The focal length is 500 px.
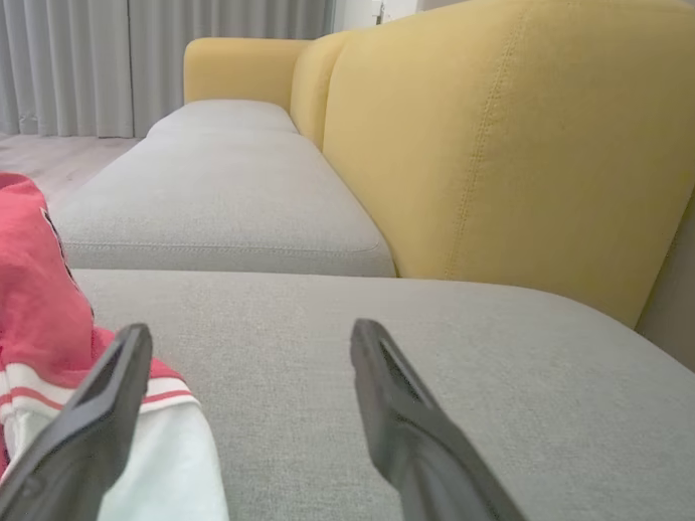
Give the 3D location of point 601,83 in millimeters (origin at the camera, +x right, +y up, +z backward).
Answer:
(277, 195, -628)

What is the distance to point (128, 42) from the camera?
344.4cm

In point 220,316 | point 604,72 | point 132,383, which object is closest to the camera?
point 132,383

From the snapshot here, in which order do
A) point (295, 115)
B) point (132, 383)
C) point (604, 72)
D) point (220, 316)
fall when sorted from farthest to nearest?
point (295, 115) → point (604, 72) → point (220, 316) → point (132, 383)

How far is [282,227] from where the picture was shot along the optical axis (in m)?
0.749

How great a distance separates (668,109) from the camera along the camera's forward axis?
2.127 ft

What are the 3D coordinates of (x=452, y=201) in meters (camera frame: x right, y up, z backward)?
(0.130, 0.074, -0.688)

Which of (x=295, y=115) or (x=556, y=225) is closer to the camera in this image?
(x=556, y=225)

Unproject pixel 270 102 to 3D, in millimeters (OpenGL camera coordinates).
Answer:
(-447, 907, -2883)

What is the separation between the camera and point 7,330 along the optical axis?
0.168m

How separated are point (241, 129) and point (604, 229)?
3.714 feet

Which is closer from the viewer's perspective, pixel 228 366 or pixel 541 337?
pixel 228 366

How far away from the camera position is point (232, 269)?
0.697 m

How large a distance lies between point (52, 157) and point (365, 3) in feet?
6.433

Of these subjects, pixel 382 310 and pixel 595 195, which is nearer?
pixel 382 310

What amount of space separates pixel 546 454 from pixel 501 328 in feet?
0.519

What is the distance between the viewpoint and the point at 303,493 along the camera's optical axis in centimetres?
24.1

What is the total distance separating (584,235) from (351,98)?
79.4 centimetres

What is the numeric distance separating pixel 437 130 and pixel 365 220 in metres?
0.190

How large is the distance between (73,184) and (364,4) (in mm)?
1698

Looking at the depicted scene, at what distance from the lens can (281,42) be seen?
2.933 metres

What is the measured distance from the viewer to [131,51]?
3.469m

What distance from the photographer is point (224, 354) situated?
0.337m
